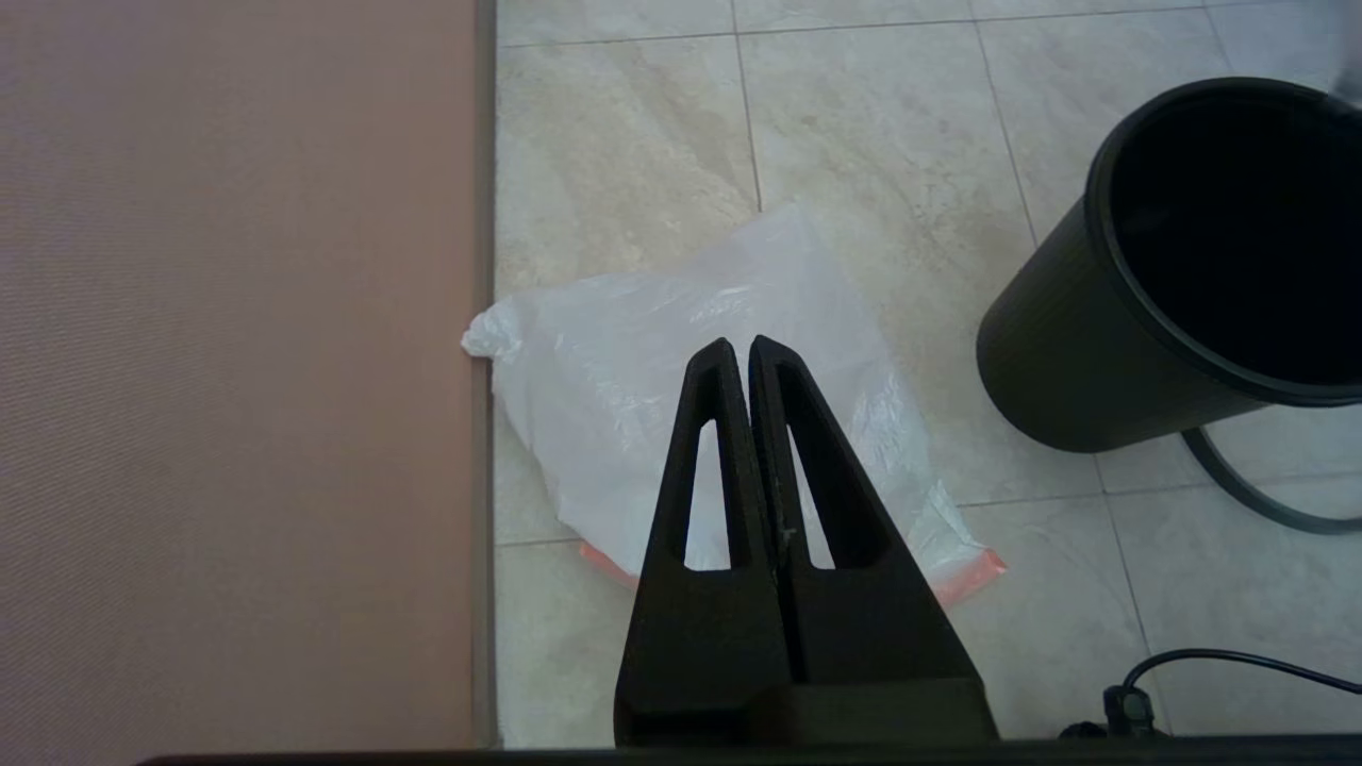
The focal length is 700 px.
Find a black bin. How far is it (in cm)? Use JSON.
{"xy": [1231, 209], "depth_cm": 59.7}
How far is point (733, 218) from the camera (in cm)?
79.6
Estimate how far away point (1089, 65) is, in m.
0.896
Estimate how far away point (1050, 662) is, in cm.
64.6
